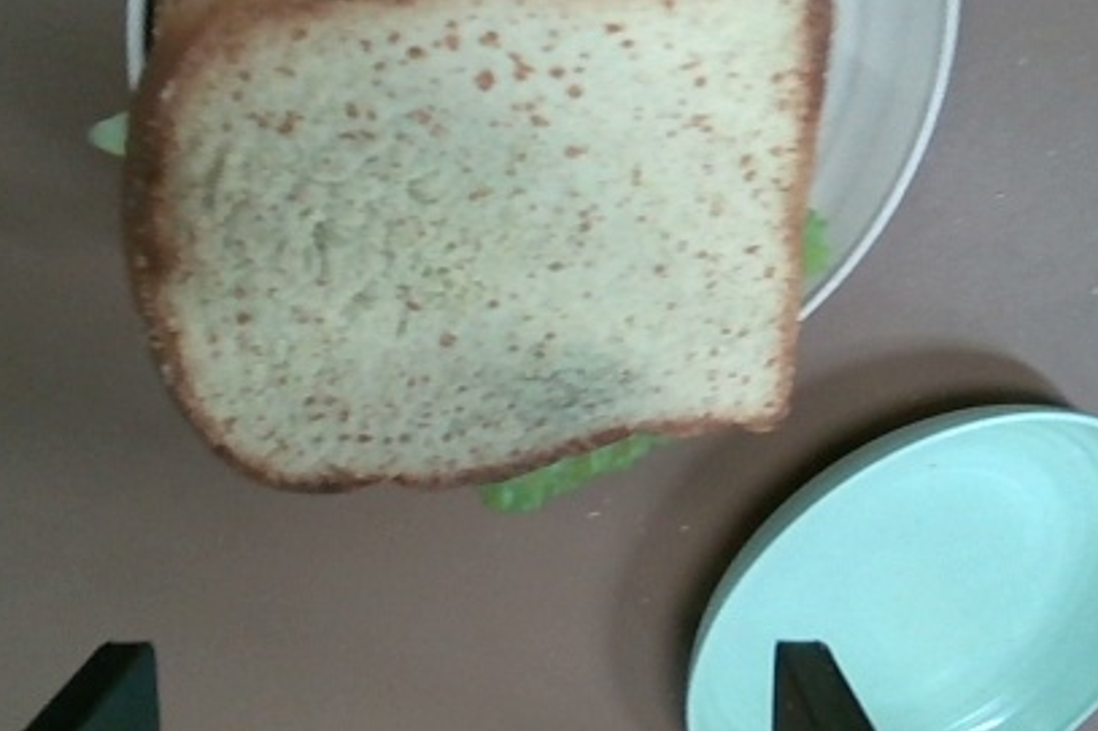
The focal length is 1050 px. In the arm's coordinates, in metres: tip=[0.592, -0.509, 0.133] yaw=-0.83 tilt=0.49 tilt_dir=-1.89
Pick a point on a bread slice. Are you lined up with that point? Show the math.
Bread slice: at (468, 200)
Going straight down, the gripper lands at: (405, 421)
Error right in the image: about 0.016 m
Error up in the image: about 0.049 m
Image right, in the arm's axes = (cos(yaw), sin(yaw)) = (cos(-0.83), sin(-0.83)) = (0.675, -0.738)
Image up, in the arm's axes = (-sin(yaw), cos(yaw)) = (0.738, 0.675)
Move = error right * image right + error up * image up = 0.016 * (0.675, -0.738) + 0.049 * (0.738, 0.675) = (0.047, 0.021) m
Goal = tip + move = (0.592, -0.509) + (0.047, 0.021) = (0.639, -0.488) m
Length of the move = sqrt(0.047^2 + 0.021^2) = 0.051 m
Lined up (within 0.02 m)? 0.051 >= 0.02, so no
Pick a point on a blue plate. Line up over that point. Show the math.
Blue plate: at (986, 565)
Going straight down, the gripper lands at: (405, 421)
Error right in the image: about 0.224 m
Error up in the image: about -0.167 m
Image right, in the arm's axes = (cos(yaw), sin(yaw)) = (cos(-0.83), sin(-0.83)) = (0.675, -0.738)
Image up, in the arm's axes = (-sin(yaw), cos(yaw)) = (0.738, 0.675)
Move = error right * image right + error up * image up = 0.224 * (0.675, -0.738) + (-0.167) * (0.738, 0.675) = (0.028, -0.278) m
Goal = tip + move = (0.592, -0.509) + (0.028, -0.278) = (0.620, -0.787) m
Length of the move = sqrt(0.028^2 + (-0.278)^2) = 0.279 m
Lined up before the move (within 0.02 m)? 0.279 >= 0.02, so no
